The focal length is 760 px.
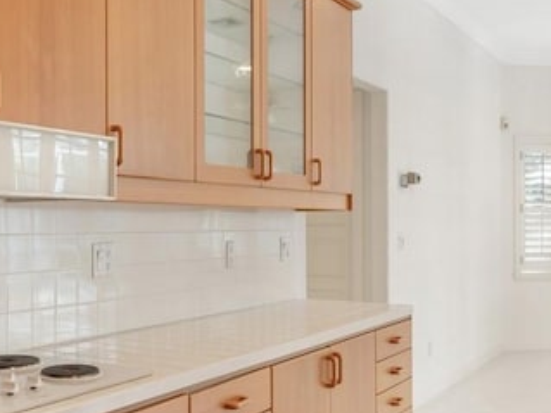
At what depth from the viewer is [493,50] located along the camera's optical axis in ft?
24.1

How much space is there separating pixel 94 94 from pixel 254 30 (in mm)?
942

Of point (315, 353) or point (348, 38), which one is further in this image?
point (348, 38)

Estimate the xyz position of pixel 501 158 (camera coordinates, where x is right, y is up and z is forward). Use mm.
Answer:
(2108, 450, 7612)

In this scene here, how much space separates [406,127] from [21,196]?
381cm

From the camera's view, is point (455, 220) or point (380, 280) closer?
point (380, 280)

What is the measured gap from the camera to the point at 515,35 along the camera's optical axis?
7199 millimetres

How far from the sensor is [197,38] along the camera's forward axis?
242 cm

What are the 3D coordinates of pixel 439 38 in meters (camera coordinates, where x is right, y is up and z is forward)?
(1.18, 1.22, 5.85)

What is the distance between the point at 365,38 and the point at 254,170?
1.99 metres

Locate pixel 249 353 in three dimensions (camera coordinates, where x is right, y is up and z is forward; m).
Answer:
(-0.08, -0.42, 2.19)

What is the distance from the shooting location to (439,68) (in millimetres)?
5836

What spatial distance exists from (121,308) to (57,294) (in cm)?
32

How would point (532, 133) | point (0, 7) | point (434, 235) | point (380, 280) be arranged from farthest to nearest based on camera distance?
point (532, 133) → point (434, 235) → point (380, 280) → point (0, 7)

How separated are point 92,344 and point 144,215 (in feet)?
1.85

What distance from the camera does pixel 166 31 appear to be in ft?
7.49

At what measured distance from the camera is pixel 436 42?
577cm

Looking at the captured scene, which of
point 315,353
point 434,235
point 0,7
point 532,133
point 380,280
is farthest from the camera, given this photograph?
point 532,133

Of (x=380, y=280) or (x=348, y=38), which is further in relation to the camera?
(x=380, y=280)

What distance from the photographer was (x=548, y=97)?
25.9 ft

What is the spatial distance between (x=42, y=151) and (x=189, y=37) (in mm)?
868

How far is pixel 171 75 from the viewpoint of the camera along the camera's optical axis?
2.29 m

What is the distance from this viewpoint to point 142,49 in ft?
7.12
